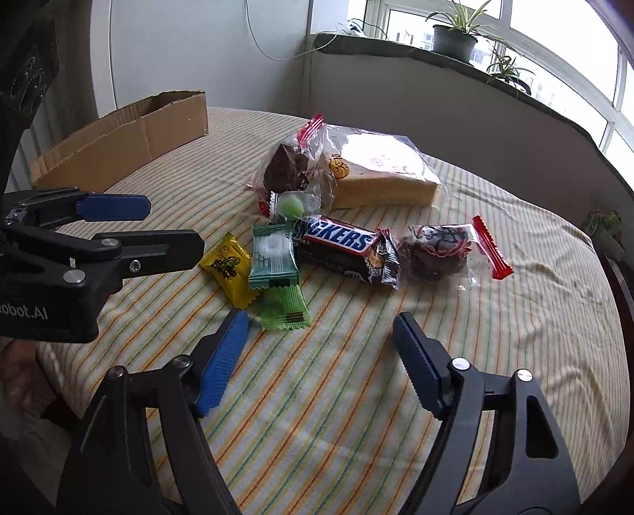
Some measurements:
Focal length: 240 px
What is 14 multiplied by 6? 14 multiplied by 6 is 84.
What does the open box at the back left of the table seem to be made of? It seems to be made of brown cardboard.
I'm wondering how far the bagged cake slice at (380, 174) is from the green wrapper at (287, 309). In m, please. 0.123
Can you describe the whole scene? A table covered with a striped cloth holds a cluster of wrapped sweets and snacks, with an open brown box behind them on the left. Black gripper parts with blue pads reach in from the left and bottom. In the background, potted plants stand on a ledge beneath a bright, curved window.
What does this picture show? It shows black gripper jaws with blue pads in front of a group of packaged sweets and snacks on a table with a striped cloth.
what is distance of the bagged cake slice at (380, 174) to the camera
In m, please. 0.178
